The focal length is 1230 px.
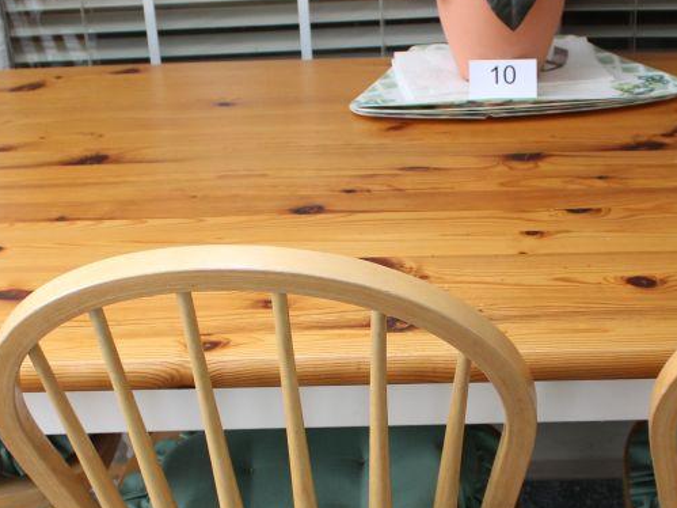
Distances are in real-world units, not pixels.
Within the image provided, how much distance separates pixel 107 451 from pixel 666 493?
0.79 meters

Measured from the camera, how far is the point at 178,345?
110cm

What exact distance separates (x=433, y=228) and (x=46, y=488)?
1.54 ft

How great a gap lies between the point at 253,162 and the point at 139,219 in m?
0.19

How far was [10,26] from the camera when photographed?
77.7 inches

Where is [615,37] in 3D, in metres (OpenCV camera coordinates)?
(0.43, -0.33, 1.90)

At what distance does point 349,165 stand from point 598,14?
0.62 metres

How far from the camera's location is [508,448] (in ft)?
3.36

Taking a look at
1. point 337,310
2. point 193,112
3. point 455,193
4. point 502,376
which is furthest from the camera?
point 193,112

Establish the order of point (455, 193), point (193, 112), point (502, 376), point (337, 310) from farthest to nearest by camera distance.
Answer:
point (193, 112) → point (455, 193) → point (337, 310) → point (502, 376)

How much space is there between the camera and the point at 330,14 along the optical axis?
6.28 feet

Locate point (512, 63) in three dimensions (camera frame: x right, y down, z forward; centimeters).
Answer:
(22, -24, 159)

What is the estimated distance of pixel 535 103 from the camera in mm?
1578

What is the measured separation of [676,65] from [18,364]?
1095 millimetres

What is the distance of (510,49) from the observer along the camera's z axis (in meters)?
1.59

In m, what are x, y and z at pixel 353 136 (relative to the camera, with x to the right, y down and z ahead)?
(0.02, -0.15, 1.56)

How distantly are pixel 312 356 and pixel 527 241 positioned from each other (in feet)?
1.00

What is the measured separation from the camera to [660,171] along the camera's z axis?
1.41m

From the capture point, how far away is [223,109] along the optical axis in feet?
5.46

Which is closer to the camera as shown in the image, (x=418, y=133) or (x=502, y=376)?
(x=502, y=376)

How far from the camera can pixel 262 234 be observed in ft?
4.27

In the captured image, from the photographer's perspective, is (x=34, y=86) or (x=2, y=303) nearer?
(x=2, y=303)
